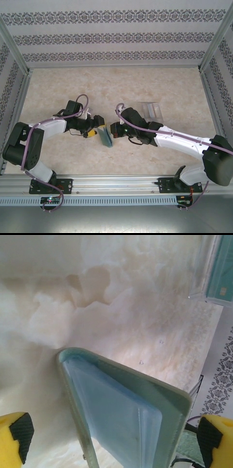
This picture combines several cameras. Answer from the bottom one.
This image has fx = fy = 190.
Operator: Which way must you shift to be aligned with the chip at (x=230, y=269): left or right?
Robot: Right
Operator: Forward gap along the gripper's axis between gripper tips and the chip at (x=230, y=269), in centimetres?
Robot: 21.4 cm
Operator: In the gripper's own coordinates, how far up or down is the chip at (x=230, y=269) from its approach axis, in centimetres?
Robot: 6.2 cm up
